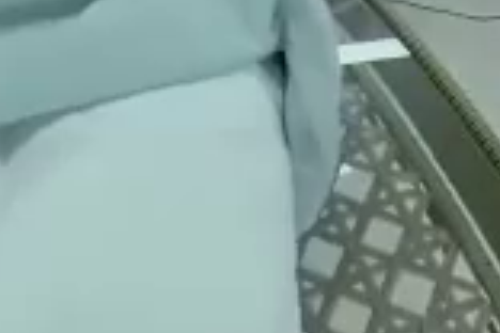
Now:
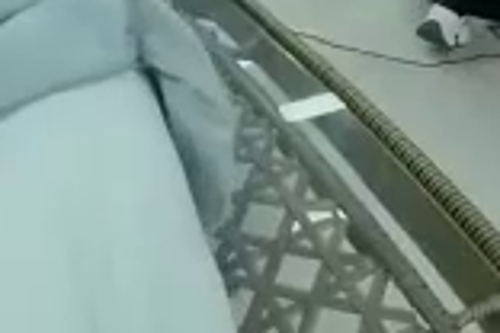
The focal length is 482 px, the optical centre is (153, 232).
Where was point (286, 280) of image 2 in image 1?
[373, 241]
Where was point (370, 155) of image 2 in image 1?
[451, 136]
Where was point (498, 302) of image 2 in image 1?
out of view
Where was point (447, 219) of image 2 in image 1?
out of view
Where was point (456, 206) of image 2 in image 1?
out of view
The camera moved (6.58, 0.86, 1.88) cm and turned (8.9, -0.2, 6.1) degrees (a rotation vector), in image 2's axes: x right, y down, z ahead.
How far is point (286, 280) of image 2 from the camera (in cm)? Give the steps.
Match in image 1: (373, 241)
Lens distortion: too large to triangulate
Estimated depth ≈ 26.6 cm
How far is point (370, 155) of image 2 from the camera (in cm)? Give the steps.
Match in image 1: (451, 136)
Lens distortion: too large to triangulate
Estimated depth ≈ 29.7 cm
